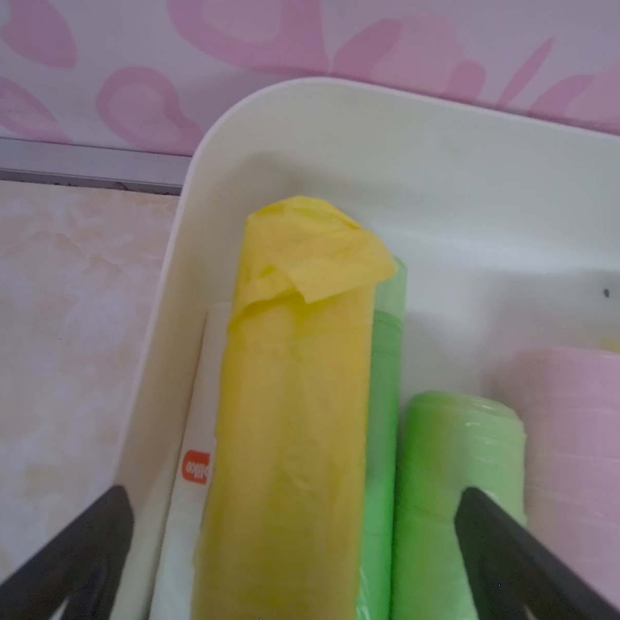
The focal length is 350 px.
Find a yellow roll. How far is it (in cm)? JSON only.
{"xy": [281, 526], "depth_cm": 8.9}
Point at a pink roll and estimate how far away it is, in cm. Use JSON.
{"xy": [581, 394], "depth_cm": 14.3}
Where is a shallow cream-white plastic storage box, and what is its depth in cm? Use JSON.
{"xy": [564, 235], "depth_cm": 17.7}
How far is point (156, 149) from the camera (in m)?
0.219
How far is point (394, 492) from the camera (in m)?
0.146
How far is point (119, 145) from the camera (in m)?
0.219
